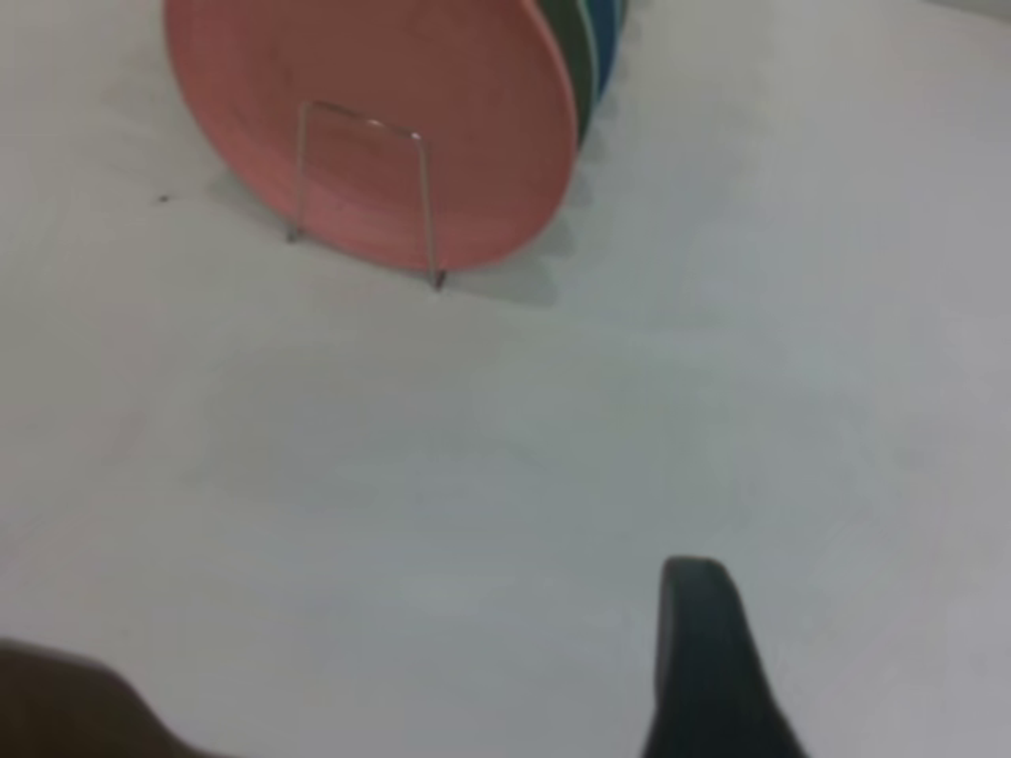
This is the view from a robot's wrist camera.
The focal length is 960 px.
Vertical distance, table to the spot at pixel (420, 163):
6 centimetres.
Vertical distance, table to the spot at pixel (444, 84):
10 centimetres.
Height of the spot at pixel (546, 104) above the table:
11 centimetres.
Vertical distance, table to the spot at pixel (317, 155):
4 centimetres.
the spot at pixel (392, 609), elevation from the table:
0 centimetres.
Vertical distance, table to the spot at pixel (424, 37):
12 centimetres.
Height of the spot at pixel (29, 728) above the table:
0 centimetres.
